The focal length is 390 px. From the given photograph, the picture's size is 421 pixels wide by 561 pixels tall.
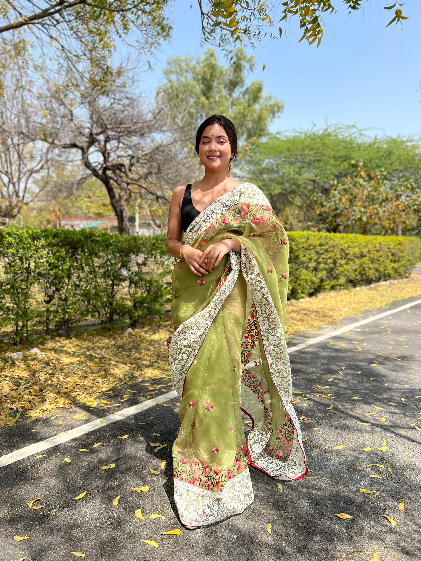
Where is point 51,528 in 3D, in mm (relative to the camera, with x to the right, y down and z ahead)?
(-896, 1399, 2215)

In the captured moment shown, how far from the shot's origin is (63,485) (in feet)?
8.57

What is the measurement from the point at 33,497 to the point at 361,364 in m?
4.21

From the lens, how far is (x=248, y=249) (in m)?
2.59

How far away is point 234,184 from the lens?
9.07 ft

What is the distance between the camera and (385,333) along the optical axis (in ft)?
22.9

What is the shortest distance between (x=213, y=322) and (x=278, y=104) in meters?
35.3

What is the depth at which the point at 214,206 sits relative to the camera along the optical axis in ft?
8.73

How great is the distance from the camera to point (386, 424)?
11.7ft

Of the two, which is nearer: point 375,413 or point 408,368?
point 375,413

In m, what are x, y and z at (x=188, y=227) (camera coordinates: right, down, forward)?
(-0.15, -0.37, 2.73)

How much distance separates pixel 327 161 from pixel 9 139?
1689 cm

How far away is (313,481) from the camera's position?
2.71m

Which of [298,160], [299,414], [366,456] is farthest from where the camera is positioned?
[298,160]

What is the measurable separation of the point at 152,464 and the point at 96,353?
2652mm

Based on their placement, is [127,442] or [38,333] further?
[38,333]

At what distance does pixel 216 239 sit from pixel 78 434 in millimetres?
2062

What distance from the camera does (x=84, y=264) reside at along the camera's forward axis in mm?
5715

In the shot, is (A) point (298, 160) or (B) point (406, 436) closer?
(B) point (406, 436)

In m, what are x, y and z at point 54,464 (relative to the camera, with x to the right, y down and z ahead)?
(-1.14, 1.34, 2.86)

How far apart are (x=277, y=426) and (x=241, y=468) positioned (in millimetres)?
494

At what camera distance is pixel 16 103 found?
47.2 ft

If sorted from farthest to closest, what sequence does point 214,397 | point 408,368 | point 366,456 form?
1. point 408,368
2. point 366,456
3. point 214,397
